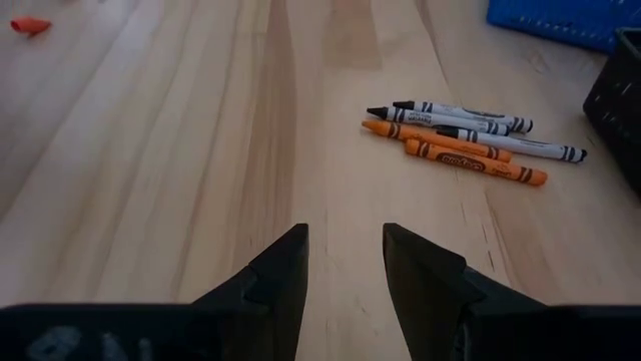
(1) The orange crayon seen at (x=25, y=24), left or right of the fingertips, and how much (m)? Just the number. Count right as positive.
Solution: -0.235
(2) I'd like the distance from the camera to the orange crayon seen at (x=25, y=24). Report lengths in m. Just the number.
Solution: 0.243
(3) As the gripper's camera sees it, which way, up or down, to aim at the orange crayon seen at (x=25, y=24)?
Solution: up
